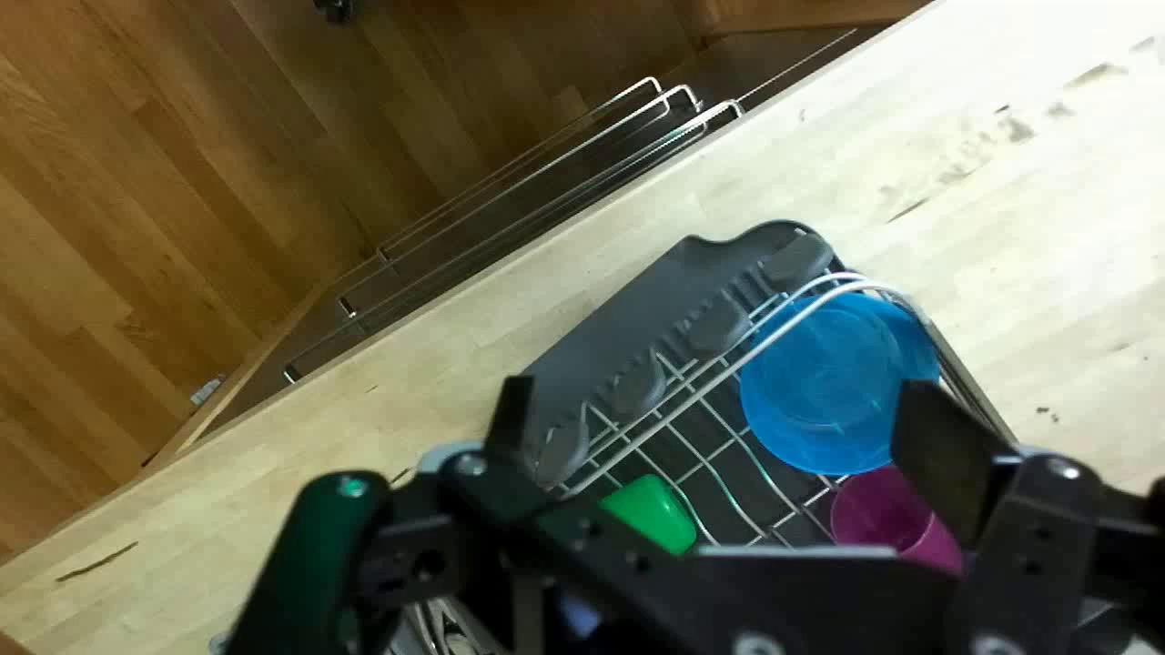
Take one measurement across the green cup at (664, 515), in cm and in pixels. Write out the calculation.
Real size ≈ 6.2 cm
Endpoints: (622, 486), (696, 538)
Apparent size = √((696 − 622)² + (538 − 486)²) = 90 px
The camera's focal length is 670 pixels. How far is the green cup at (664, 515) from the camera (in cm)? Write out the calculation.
Distance = focal length × real size / apparent size = 670 × 6.2 / 90 = 46.2 cm
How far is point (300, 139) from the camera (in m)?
1.315
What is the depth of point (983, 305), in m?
0.519
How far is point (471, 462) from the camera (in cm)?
11.5
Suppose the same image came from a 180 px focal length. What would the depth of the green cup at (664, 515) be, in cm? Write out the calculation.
Distance = focal length × real size / apparent size = 180 × 6.2 / 90 = 12.4 cm
